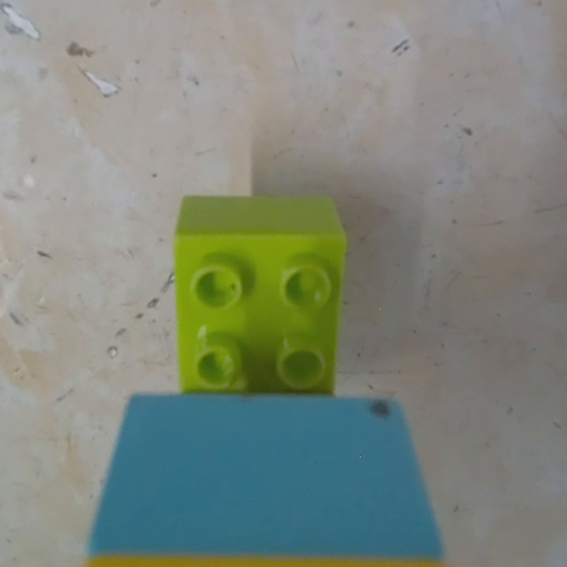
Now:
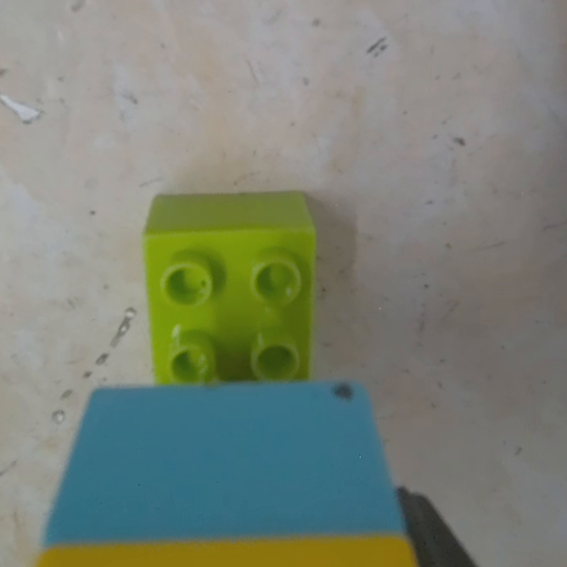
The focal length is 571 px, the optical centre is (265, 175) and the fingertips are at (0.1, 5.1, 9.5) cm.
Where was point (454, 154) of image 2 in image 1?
[462, 142]
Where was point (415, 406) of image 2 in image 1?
[420, 362]
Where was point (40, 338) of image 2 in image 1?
[102, 281]
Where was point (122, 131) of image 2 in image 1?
[184, 107]
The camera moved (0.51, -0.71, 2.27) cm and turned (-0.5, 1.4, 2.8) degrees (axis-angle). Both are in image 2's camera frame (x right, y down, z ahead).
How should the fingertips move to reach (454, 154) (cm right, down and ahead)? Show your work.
Same point in image 1: (462, 142)
Lens distortion: small
Without the rotation = (462, 142) rotated by (0.5, -1.4, -2.8) degrees = (445, 128)
Shift in y = 128 - 154 = -26 px
Pixels from centre = 128 - 175 = -47 px
Depth = (focal length * move down - pixels from centre * move ahead) / shift = (571 * (-0.71) - (-47) * 2.27) / (-26) = (-405.41 - (-106.69)) / (-26) = -298.72 / (-26) = 11.5 cm
Right of the camera = (x - centre x) * depth / focal length = (454 - 265) * 11.5 / 571 = 3.8 cm
Down from the camera = (y - centre y) * depth / focal length = (154 - 175) * 11.5 / 571 = -0.4 cm
Offset = (right, down, depth) - fingertips = (3.8, -0.4, 11.5) - (0.1, 5.1, 9.5) = (3.7, -5.5, 2.0) cm
Between the fingers? no
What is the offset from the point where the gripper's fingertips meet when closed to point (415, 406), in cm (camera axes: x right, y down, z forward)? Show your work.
Same point in image 1: (420, 362)
Lens distortion: small
Without the rotation = (420, 362) rotated by (0.5, -1.4, -2.8) degrees = (413, 348)
Shift in y = 348 - 406 = -58 px
Pixels from centre = 348 - 175 = 173 px
Depth = (focal length * move down - pixels from centre * move ahead) / shift = (571 * (-0.71) - 173 * 2.27) / (-58) = (-405.41 - 392.71) / (-58) = -798.12 / (-58) = 13.8 cm
Right of the camera ~ 3.6 cm
Down from the camera ~ 5.2 cm
Offset = (right, down, depth) - fingertips = (3.6, 5.2, 13.8) - (0.1, 5.1, 9.5) = (3.5, 0.1, 4.3) cm
Between the fingers? no
